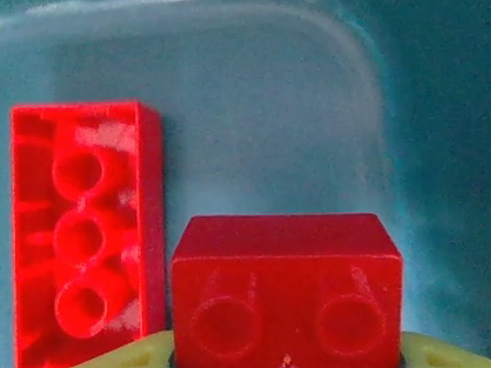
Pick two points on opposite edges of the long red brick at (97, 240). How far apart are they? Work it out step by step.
True span ≈ 3.5 cm
Edge pixels: (13, 242), (163, 239)
Span in the image = √((163 − 13)² + (242 − 239)²) = 150 px
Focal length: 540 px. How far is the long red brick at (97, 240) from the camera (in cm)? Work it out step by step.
Depth = focal length × true span / span in the image = 540 × 3.5 / 150 = 12.6 cm
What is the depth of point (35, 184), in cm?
13.2
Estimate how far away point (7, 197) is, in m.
0.150
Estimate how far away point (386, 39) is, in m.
0.143
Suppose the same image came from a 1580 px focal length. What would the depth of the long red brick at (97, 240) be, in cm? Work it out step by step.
Depth = focal length × true span / span in the image = 1580 × 3.5 / 150 = 36.9 cm
